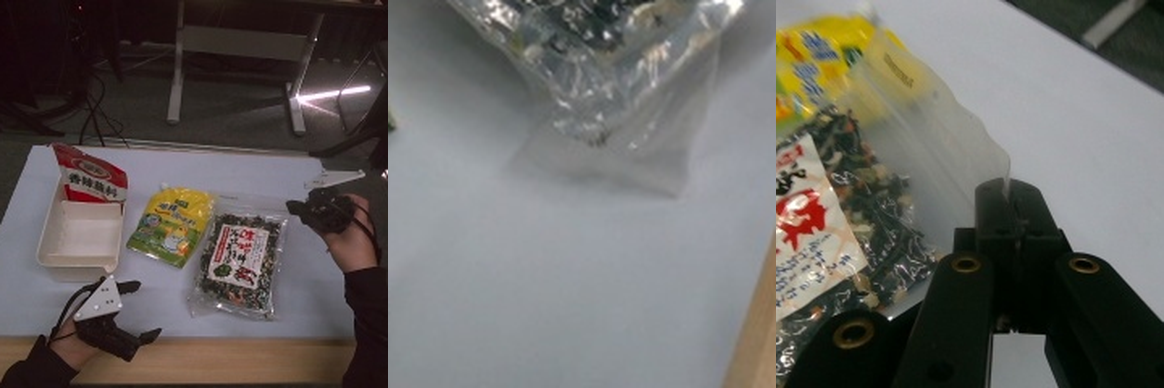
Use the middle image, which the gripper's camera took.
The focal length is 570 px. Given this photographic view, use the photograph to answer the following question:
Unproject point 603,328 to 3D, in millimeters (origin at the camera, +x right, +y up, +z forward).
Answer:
(6, -39, 169)

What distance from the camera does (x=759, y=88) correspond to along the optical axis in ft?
0.830

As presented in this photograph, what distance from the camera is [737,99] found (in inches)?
9.68

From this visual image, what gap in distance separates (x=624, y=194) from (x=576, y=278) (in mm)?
40

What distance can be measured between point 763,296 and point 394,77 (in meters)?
0.170

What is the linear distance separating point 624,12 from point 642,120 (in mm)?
50

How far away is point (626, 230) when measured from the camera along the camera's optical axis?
0.193m

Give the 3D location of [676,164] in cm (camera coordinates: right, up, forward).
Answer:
(3.6, 1.1, 21.6)

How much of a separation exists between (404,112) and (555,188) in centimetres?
7.1

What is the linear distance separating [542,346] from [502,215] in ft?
0.161

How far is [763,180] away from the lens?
0.214 metres

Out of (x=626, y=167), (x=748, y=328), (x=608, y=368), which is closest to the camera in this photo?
(x=608, y=368)

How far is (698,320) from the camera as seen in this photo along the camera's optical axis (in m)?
0.173

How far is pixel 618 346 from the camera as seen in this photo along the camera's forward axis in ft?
0.542

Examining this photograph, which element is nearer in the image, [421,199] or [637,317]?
[637,317]

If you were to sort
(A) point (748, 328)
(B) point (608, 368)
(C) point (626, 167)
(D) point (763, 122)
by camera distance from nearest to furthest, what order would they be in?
(B) point (608, 368)
(A) point (748, 328)
(C) point (626, 167)
(D) point (763, 122)

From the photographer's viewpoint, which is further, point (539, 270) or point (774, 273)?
point (774, 273)

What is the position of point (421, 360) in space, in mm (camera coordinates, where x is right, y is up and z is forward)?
(-43, -45, 158)

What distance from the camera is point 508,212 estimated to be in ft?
0.639

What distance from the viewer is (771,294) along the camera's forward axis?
0.659 ft

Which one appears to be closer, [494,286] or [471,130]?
[494,286]

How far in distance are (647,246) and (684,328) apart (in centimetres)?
3.0

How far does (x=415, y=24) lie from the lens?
0.876 feet
